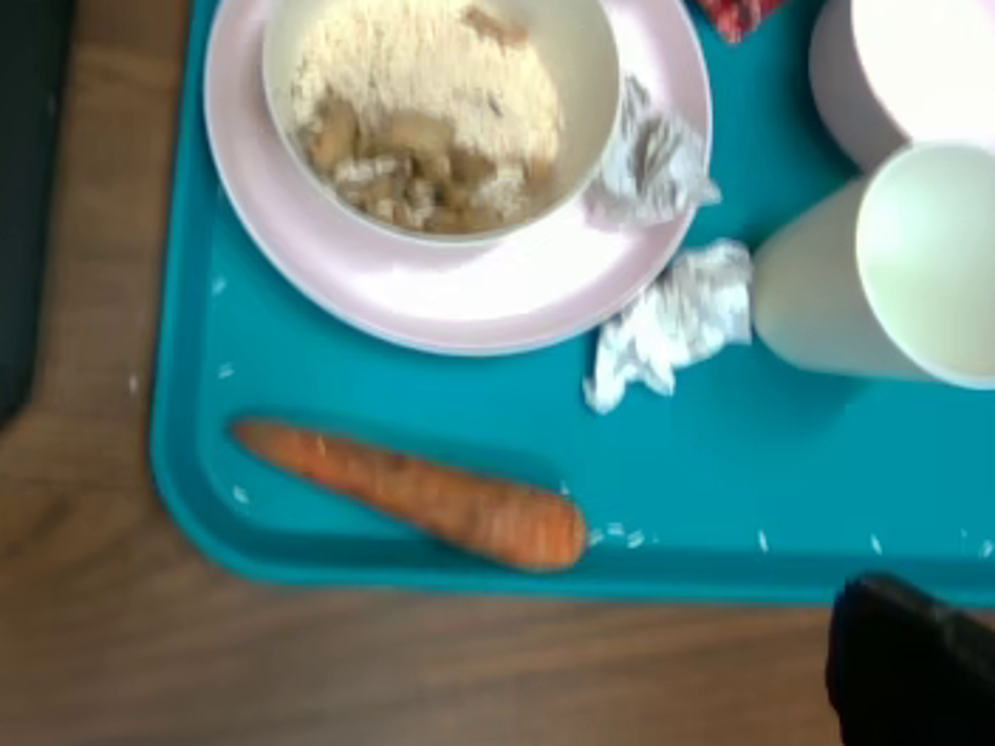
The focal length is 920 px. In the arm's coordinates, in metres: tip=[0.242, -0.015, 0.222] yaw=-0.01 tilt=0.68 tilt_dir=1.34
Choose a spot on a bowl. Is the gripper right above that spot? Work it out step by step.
Bowl: pixel (973, 35)
Where the gripper would land: (278, 509)
Error right in the picture ≈ 0.282 m
Error up in the picture ≈ 0.193 m
Picture right, in the arm's axes = (cos(yaw), sin(yaw)) = (cos(-0.01), sin(-0.01)) = (1.000, -0.010)
Picture up, in the arm's axes = (-sin(yaw), cos(yaw)) = (0.010, 1.000)
Move = error right · picture right + error up · picture up = 0.282 · (1.000, -0.010) + 0.193 · (0.010, 1.000) = (0.284, 0.190) m
Target = tip + move = (0.242, -0.015) + (0.284, 0.190) = (0.526, 0.175) m
Distance to move = √(0.284² + 0.190²) = 0.342 m
Lined up (within 0.02 m)? 0.342 ≥ 0.02, so no
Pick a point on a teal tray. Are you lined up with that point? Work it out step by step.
Teal tray: pixel (773, 481)
Where the gripper would land: (278, 509)
Error right in the picture ≈ 0.185 m
Error up in the picture ≈ 0.010 m
Picture right, in the arm's axes = (cos(yaw), sin(yaw)) = (cos(-0.01), sin(-0.01)) = (1.000, -0.010)
Picture up, in the arm's axes = (-sin(yaw), cos(yaw)) = (0.010, 1.000)
Move = error right · picture right + error up · picture up = 0.185 · (1.000, -0.010) + 0.010 · (0.010, 1.000) = (0.185, 0.008) m
Target = tip + move = (0.242, -0.015) + (0.185, 0.008) = (0.427, -0.007) m
Distance to move = √(0.185² + 0.008²) = 0.185 m
Lined up (within 0.02 m)? 0.185 ≥ 0.02, so no
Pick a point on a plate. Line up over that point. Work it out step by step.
Plate: pixel (490, 298)
Where the gripper would land: (278, 509)
Error right in the picture ≈ 0.073 m
Error up in the picture ≈ 0.075 m
Picture right, in the arm's axes = (cos(yaw), sin(yaw)) = (cos(-0.01), sin(-0.01)) = (1.000, -0.010)
Picture up, in the arm's axes = (-sin(yaw), cos(yaw)) = (0.010, 1.000)
Move = error right · picture right + error up · picture up = 0.073 · (1.000, -0.010) + 0.075 · (0.010, 1.000) = (0.074, 0.074) m
Target = tip + move = (0.242, -0.015) + (0.074, 0.074) = (0.316, 0.059) m
Distance to move = √(0.074² + 0.074²) = 0.105 m
Lined up to begin with (within 0.02 m)? 0.105 ≥ 0.02, so no
